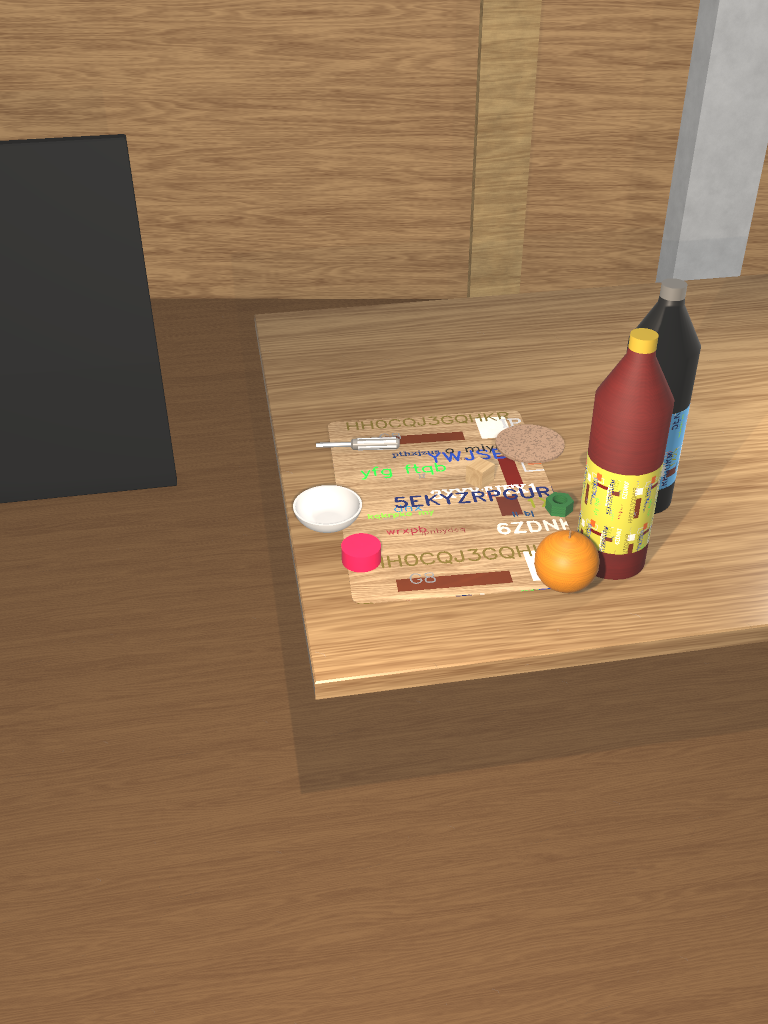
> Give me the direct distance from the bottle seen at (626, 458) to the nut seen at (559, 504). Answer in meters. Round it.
0.2
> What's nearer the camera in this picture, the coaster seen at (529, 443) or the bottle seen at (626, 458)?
bottle
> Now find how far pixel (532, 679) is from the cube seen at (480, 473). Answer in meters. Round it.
1.1
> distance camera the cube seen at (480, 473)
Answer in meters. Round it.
1.4
